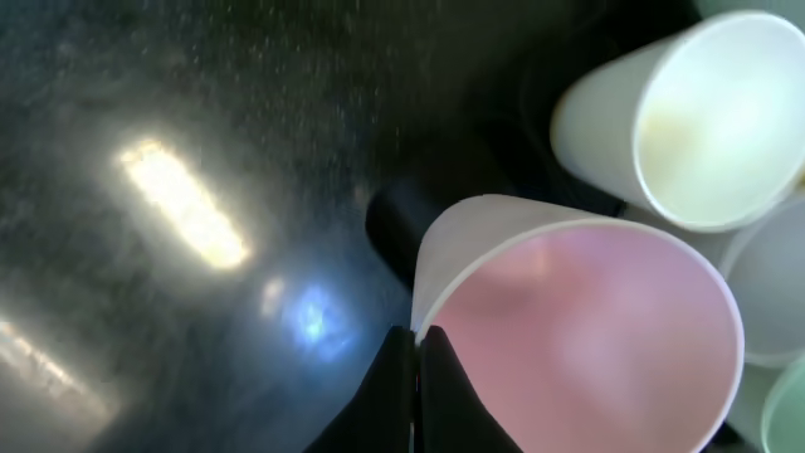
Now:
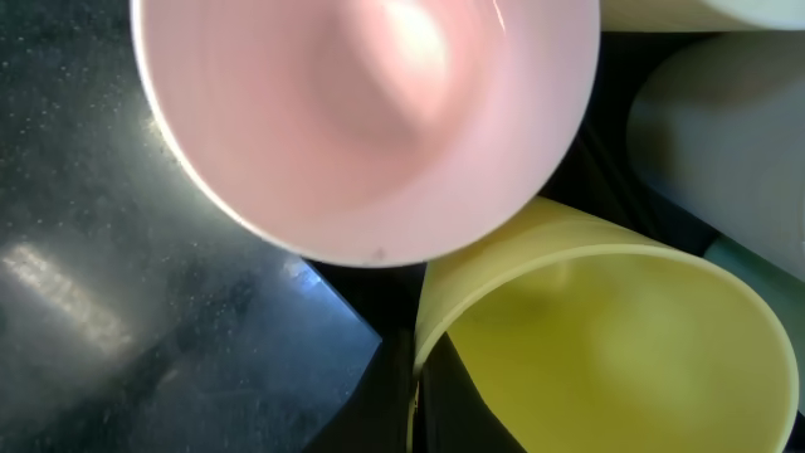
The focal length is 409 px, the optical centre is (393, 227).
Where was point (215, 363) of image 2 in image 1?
[321, 393]
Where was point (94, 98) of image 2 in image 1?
[265, 208]
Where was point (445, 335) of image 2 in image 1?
on the gripper
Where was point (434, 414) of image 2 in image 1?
on the gripper
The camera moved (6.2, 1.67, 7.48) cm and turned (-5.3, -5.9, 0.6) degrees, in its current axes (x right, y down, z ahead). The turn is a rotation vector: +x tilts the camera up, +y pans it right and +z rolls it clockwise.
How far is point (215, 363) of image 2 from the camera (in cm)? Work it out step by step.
Same point in image 1: (321, 393)
Lens distortion: small
Corrected for the turn = (321, 393) rotated by (5.3, 5.9, -0.6) degrees = (367, 349)
Disparity in x = 367 − 215 = 152 px
Pixels from centre = 367 − 393 = -26 px
Depth = (focal length × move right − pixels from centre × move ahead) / disparity = (409 × 6.2 − (-26) × 7.48) / 152 = (2535.8 − (-194.48)) / 152 = 2730.28 / 152 = 18.0 cm
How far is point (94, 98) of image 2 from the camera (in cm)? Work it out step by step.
Same point in image 1: (265, 208)
Lens distortion: small
Corrected for the turn = (265, 208) rotated by (5.3, 5.9, -0.6) degrees = (309, 172)
Disparity in x = 309 − 94 = 215 px
Pixels from centre = 309 − 393 = -84 px
Depth = (focal length × move right − pixels from centre × move ahead) / disparity = (409 × 6.2 − (-84) × 7.48) / 215 = (2535.8 − (-628.32)) / 215 = 3164.12 / 215 = 14.7 cm
